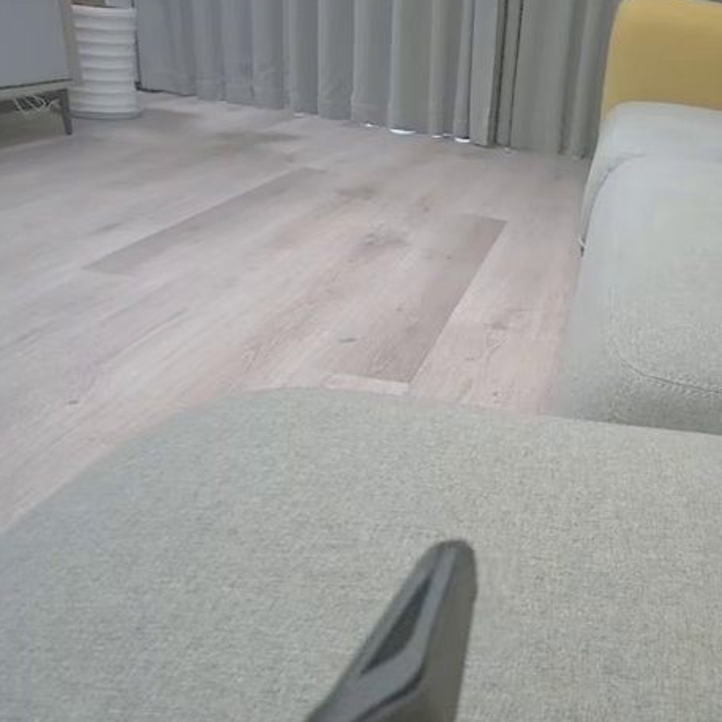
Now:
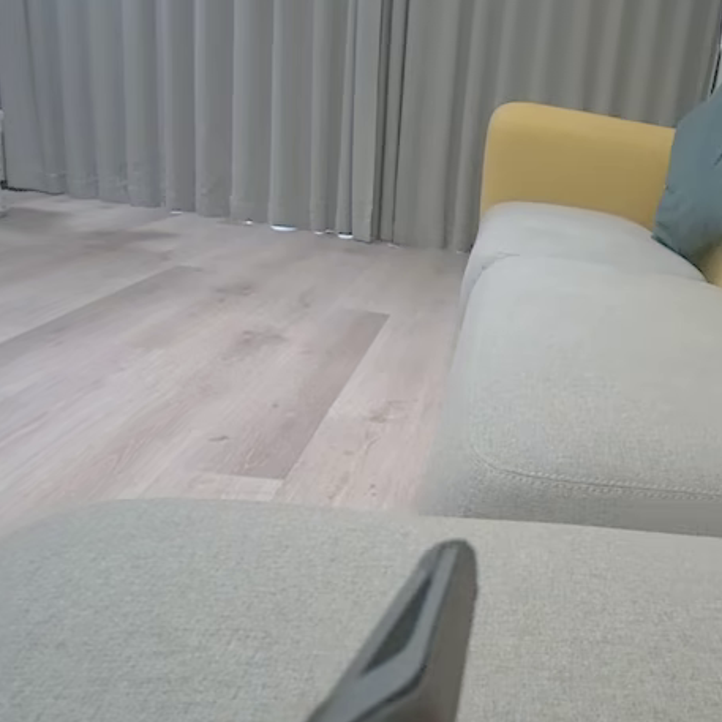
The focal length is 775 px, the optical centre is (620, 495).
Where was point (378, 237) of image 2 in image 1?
[495, 142]
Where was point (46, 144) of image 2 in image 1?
[177, 44]
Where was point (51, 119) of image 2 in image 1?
[181, 18]
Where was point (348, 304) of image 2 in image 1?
[467, 209]
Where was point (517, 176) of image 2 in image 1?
[643, 73]
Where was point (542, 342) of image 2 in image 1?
[685, 243]
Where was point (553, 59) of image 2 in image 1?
out of view
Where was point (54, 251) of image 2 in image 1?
[187, 152]
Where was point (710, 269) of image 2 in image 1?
out of view
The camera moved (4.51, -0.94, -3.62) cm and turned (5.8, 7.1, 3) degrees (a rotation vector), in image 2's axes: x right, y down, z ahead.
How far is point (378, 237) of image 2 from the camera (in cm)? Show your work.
In image 1: (495, 142)
Lens distortion: small
Without the rotation = (495, 142) rotated by (-5.8, -7.1, -3) degrees = (385, 234)
Parallax in x = 385 − 378 = 7 px, too small to triangulate
Estimated depth ≈ 352.9 cm
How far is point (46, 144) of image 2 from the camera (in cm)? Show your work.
In image 1: (177, 44)
Lens distortion: too large to triangulate
Estimated depth ≈ 318.6 cm
